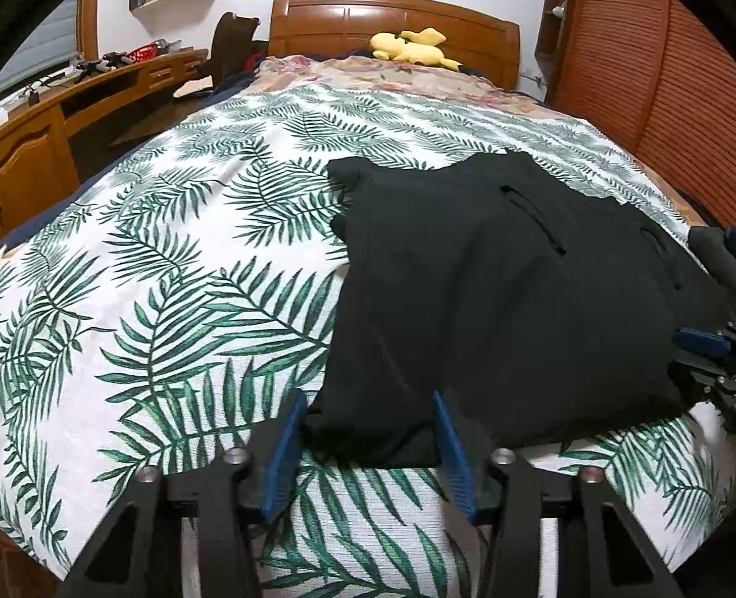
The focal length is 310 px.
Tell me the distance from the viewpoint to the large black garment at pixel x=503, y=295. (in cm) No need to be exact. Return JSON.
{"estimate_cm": 14}
